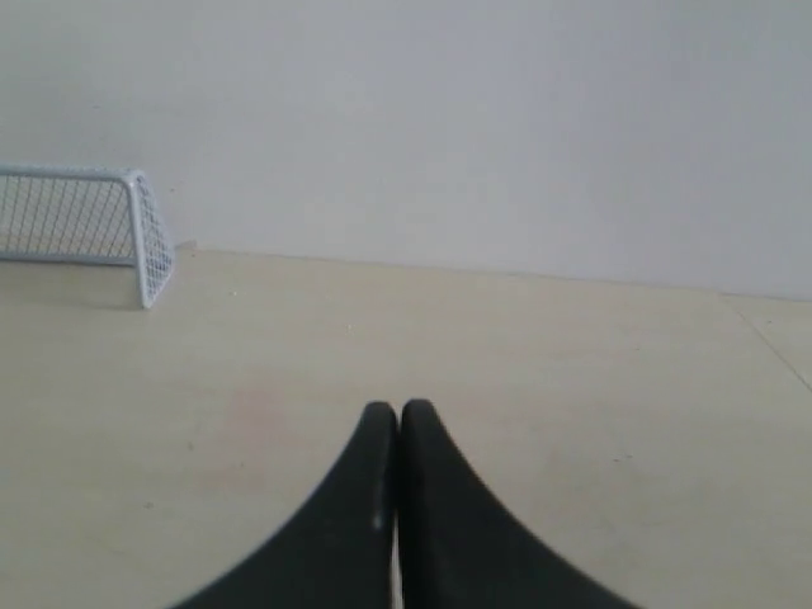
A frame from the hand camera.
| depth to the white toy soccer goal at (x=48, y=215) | 0.67m |
